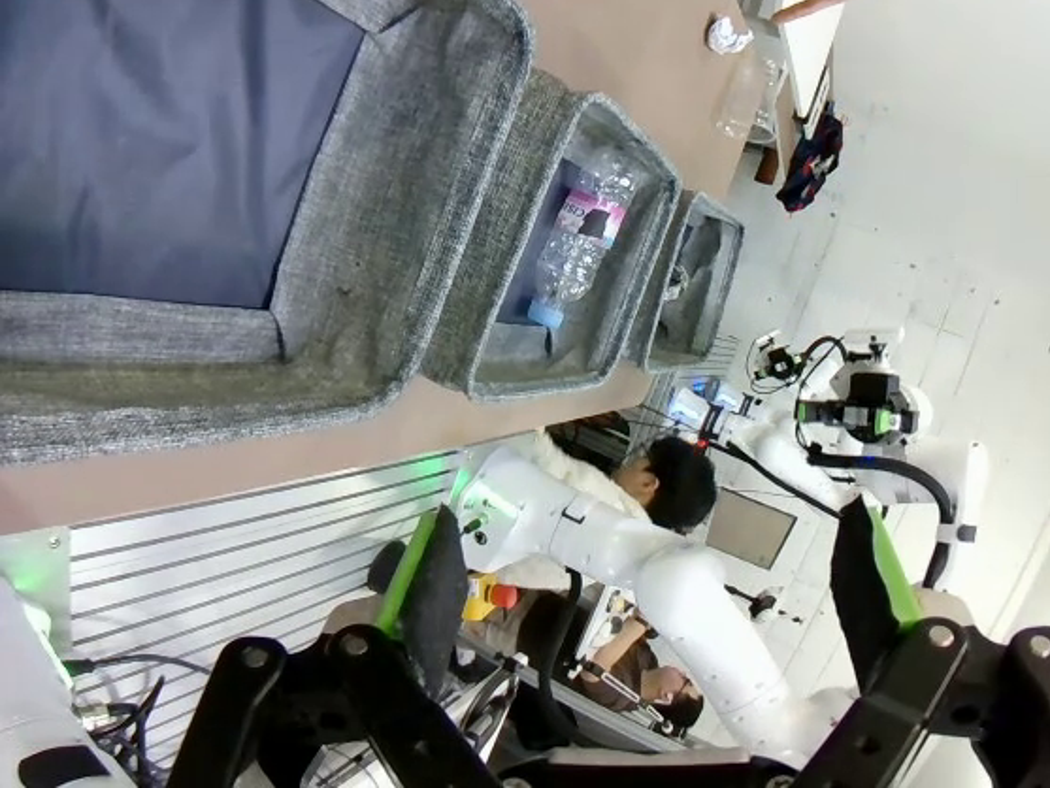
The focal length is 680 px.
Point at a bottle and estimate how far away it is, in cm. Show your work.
Location: (600, 195)
Opposite edges: (555, 226), (606, 250)
Apparent size = √((606 - 555)² + (250 - 226)²) = 56 px
Actual size ≈ 5.1 cm
Distance from the camera = focal length × actual size / apparent size = 680 × 5.1 / 56 = 61.9 cm
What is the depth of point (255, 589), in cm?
61.8
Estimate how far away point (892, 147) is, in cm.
347.1
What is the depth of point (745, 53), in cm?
93.5
